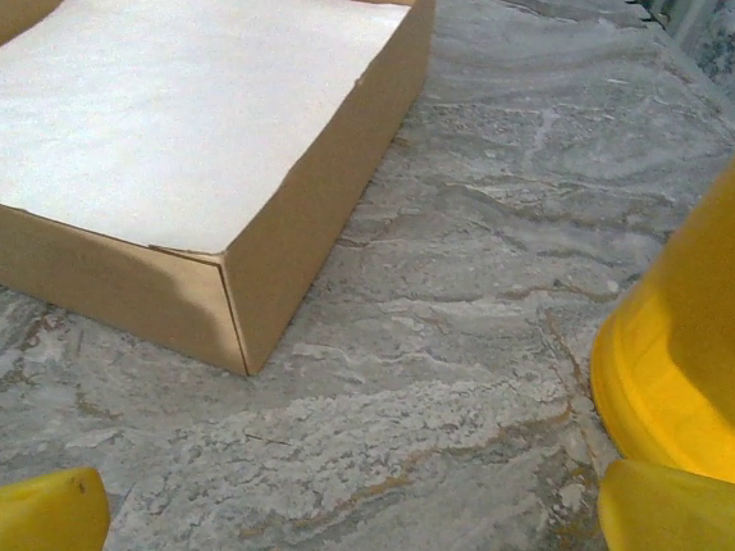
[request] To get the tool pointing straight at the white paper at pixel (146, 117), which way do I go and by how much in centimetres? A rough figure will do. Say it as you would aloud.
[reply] Left by eight centimetres and up by five centimetres.
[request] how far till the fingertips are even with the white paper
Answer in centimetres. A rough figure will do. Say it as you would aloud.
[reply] Fourteen centimetres.
